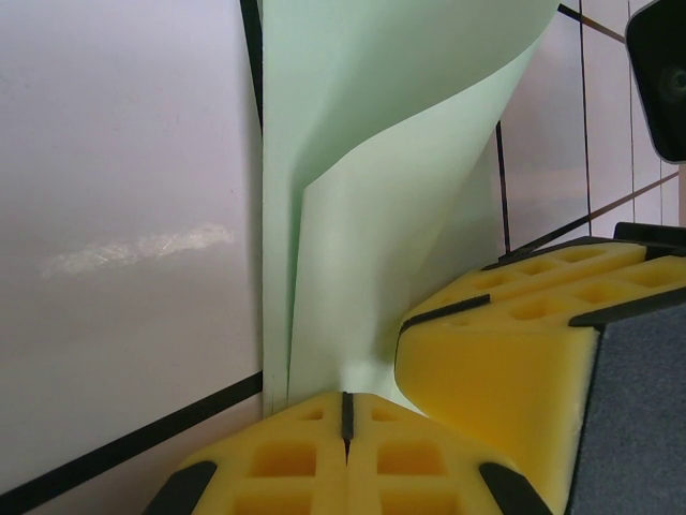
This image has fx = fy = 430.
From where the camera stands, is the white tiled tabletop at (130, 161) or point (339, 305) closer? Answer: The white tiled tabletop at (130, 161).
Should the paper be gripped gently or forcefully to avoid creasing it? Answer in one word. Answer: Gently
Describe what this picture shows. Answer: A folded, pale green sheet of paper lies on a white tiled surface with dark lines between the tiles, next to yellow gripper fingers.
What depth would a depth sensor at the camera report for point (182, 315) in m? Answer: 0.073 metres.
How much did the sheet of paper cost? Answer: The photo can't tell me what the paper cost.
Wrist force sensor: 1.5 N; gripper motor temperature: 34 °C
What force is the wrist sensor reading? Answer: The wrist sensor reads 1.5 N.
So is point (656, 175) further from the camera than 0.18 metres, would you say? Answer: Yes.
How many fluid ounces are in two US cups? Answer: Two US cups hold 16 US fluid ounces.
